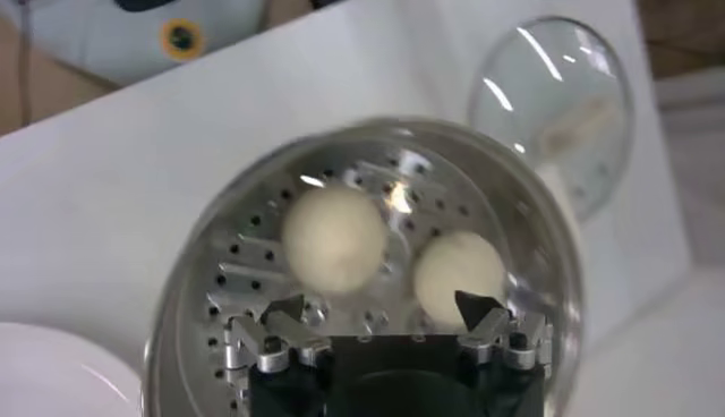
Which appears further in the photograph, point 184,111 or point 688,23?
point 688,23

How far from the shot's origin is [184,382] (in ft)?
0.830

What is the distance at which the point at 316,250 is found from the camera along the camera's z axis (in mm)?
241

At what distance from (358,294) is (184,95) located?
0.268 m

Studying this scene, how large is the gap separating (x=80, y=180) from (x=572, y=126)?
561 millimetres

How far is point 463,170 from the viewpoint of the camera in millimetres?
312

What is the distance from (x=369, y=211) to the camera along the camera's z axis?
258mm

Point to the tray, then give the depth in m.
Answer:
(244, 278), 0.267 m

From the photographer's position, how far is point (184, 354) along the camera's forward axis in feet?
0.830

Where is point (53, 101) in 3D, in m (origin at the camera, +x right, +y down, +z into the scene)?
(-0.706, -0.258, 0.836)

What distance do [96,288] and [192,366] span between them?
18.4 centimetres

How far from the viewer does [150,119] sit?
1.211ft

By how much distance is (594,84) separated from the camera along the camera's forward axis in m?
0.545

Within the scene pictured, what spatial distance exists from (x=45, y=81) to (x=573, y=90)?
3.487ft

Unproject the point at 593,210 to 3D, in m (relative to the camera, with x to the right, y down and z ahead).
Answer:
(0.348, -0.008, 0.566)

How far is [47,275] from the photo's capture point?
351 mm

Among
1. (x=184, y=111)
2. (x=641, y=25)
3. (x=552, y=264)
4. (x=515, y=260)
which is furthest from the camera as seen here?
(x=641, y=25)

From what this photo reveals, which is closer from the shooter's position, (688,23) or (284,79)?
(284,79)
